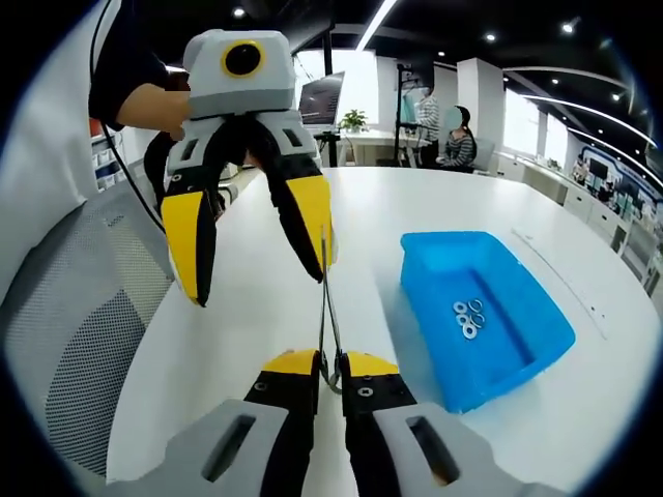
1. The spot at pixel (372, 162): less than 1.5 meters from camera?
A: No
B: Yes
A
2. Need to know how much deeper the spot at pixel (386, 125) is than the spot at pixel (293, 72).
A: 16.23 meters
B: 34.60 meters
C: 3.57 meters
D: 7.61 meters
C
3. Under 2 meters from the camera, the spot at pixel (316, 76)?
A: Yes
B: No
B
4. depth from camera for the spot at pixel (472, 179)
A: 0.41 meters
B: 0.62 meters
B
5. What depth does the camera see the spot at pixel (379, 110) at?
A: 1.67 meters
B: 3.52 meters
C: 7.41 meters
B
